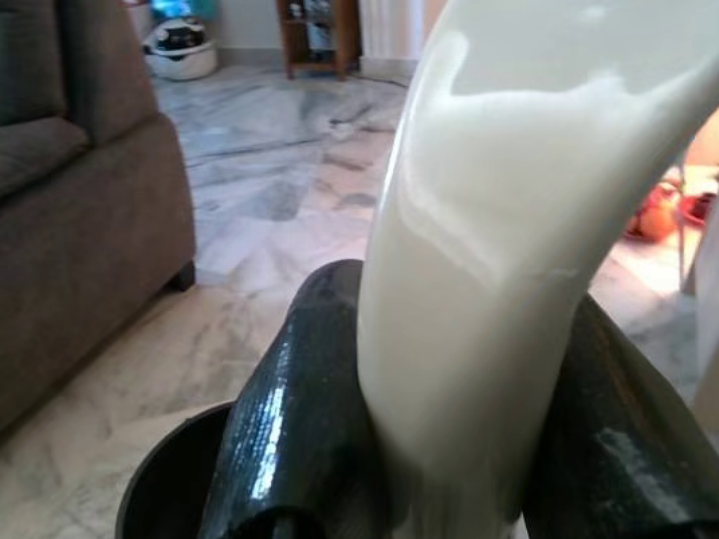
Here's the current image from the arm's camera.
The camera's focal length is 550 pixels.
Q: At what distance from the camera does the spot at column 211, row 354 appear (cm)?
A: ~122.5 cm
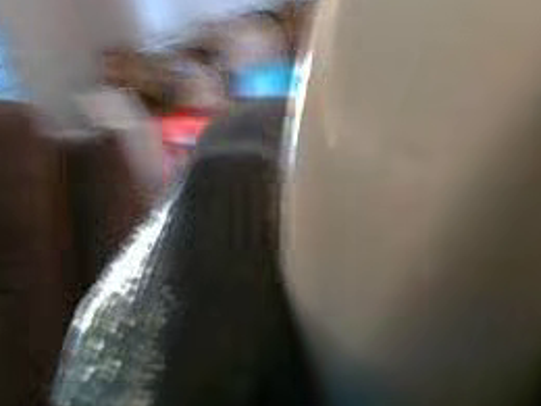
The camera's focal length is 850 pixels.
Q: At what distance from the camera does the spot at column 354, row 323 appear (cm)?
A: ~6.0 cm
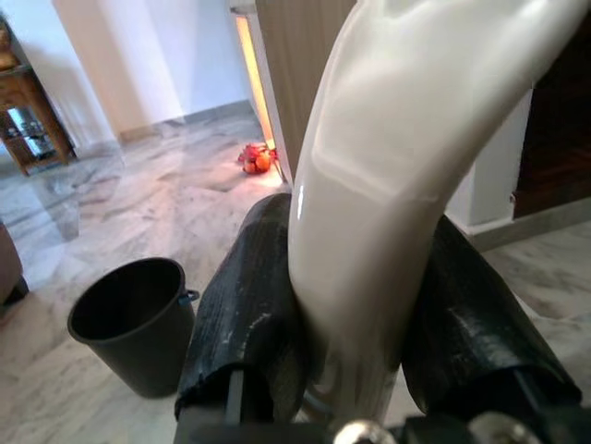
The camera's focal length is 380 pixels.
Q: At what distance from the camera does the spot at column 551, row 321 appear (cm)?
A: ~93.8 cm
